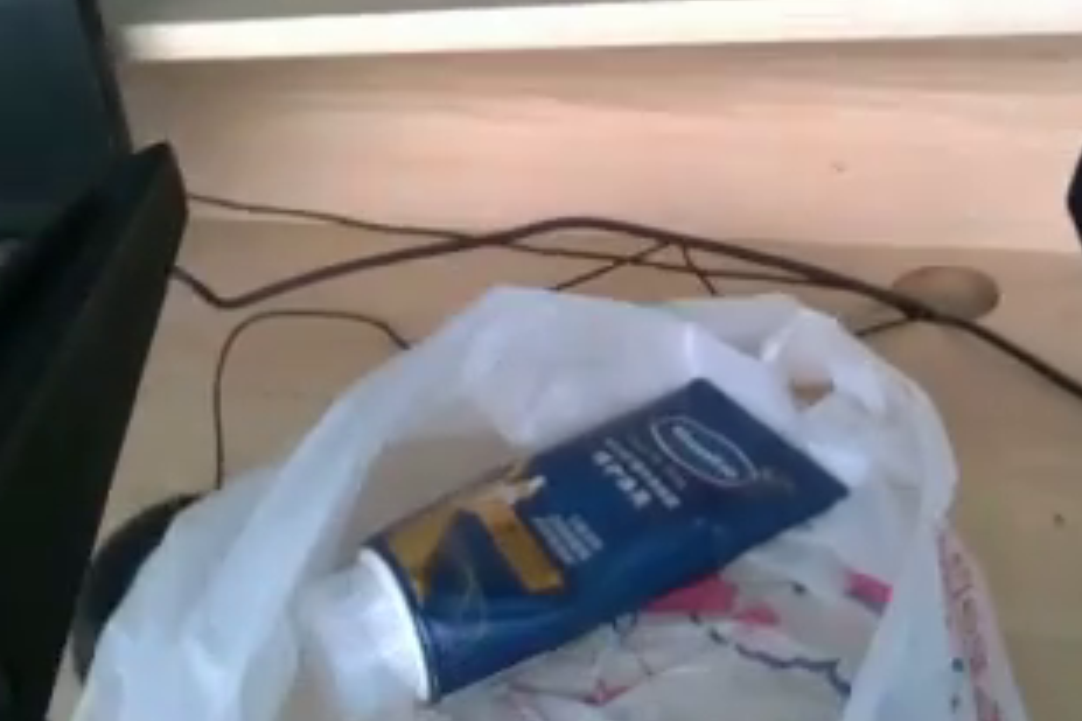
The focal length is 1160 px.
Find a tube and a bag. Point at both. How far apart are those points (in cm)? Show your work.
Tube: at (593, 523), depth ~ 41.8 cm
Bag: at (670, 708), depth ~ 38.2 cm
Offset across the image ~ 5.7 cm
Depth offset = 41.8 - 38.2 = 3.6 cm
Straight-line distance = sqrt(offset across the image**2 + depth offset**2) = sqrt(5.7**2 + 3.6**2) = 6.7 cm
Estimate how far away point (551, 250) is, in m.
0.644
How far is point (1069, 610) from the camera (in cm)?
38.9
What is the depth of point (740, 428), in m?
0.467
